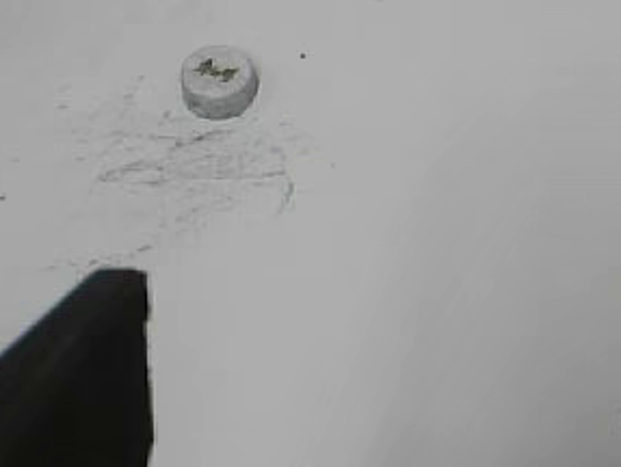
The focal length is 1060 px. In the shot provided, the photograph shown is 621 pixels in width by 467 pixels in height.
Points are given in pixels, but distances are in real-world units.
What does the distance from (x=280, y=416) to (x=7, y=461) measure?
282mm

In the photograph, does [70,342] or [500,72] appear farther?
[500,72]

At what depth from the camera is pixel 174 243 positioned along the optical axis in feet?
1.307

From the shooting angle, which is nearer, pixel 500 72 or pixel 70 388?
pixel 70 388

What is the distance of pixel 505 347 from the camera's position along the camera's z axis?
37.1 cm

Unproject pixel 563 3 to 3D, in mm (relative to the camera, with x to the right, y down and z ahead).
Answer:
(109, -99, 445)

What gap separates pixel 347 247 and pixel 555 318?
79mm

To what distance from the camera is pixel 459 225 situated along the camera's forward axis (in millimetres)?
395

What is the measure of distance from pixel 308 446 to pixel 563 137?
0.509ft

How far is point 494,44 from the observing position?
1.430ft

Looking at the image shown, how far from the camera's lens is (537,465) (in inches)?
13.79

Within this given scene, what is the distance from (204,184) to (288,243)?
4.2cm

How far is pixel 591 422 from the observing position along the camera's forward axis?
35.6 centimetres

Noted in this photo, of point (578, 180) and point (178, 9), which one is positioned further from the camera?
point (178, 9)

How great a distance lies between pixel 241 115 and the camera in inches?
16.76

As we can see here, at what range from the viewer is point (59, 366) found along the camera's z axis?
0.097m

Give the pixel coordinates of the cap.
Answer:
[217,78]

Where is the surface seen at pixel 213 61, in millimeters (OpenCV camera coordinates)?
(-39, -69, 425)
